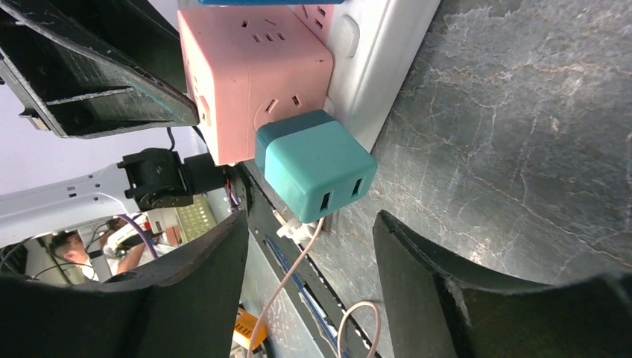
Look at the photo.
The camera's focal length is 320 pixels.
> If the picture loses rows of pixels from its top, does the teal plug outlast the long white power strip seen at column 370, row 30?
yes
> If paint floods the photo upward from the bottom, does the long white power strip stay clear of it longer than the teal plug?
yes
